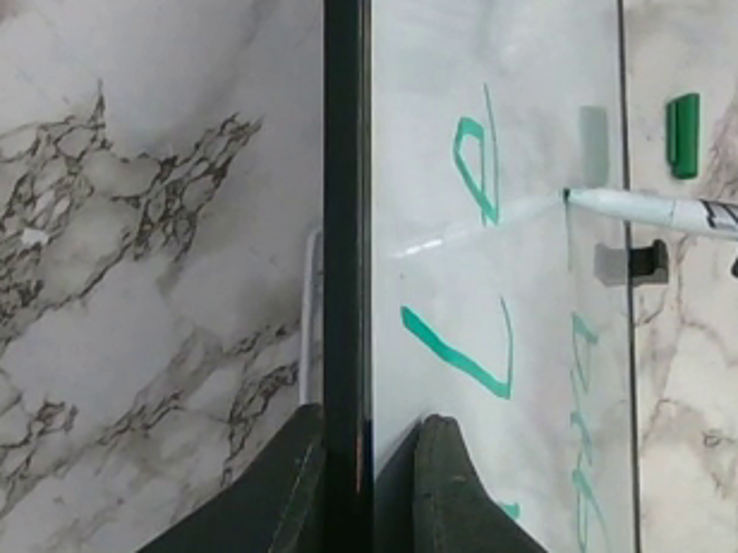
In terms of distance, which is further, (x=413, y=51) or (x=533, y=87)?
(x=533, y=87)

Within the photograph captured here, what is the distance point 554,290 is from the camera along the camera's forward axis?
25.1cm

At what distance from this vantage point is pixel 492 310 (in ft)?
0.62

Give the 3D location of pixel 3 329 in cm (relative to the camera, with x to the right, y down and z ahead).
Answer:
(-11.4, 1.7, 29.7)

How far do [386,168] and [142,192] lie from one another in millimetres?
203

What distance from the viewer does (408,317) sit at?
0.14 metres

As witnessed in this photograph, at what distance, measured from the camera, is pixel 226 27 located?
34.9 cm

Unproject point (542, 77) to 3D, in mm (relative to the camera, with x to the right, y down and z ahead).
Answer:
(46, -52, 249)

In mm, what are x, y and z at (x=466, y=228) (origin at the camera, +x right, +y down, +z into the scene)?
(18, -9, 175)

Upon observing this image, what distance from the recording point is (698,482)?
434mm

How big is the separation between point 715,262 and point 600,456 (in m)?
0.19

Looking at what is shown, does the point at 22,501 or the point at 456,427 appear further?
the point at 22,501

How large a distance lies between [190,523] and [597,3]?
310 millimetres

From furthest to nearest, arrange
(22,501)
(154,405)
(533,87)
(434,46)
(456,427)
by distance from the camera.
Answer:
1. (154,405)
2. (22,501)
3. (533,87)
4. (434,46)
5. (456,427)

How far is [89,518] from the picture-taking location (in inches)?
11.85

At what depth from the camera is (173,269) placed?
1.070ft

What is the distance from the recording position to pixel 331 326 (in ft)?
0.41

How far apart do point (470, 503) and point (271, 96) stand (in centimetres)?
27.2

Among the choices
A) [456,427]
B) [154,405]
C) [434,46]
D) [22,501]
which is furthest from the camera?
[154,405]

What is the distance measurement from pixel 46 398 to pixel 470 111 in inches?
7.23

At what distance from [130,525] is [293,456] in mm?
207

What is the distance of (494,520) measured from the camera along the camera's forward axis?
0.10 meters

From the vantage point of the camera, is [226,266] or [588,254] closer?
[588,254]
